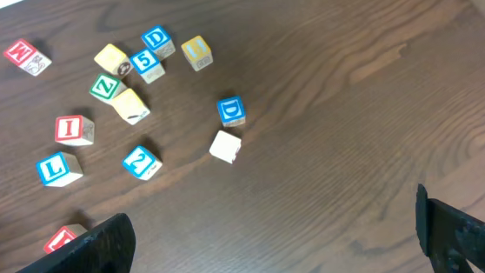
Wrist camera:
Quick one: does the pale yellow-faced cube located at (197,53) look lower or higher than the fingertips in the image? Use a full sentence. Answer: The pale yellow-faced cube located at (197,53) is higher in the image.
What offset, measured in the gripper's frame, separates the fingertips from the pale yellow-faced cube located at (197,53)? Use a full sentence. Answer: My fingers reach the pale yellow-faced cube located at (197,53) once I move 10.2 centimeters to the left, 0.7 centimeters up and 32.7 centimeters forward.
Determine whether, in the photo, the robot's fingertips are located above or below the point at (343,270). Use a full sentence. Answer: The robot's fingertips appear above the point at (343,270) in the photo.
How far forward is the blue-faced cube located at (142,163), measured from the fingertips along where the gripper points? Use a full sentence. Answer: The blue-faced cube located at (142,163) lies ahead of the gripper tips, along the gripper axis, by 22.3 centimeters.
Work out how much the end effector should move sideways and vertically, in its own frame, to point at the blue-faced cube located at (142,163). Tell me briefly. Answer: Go 15.7 centimeters to the left and 10.7 centimeters down.
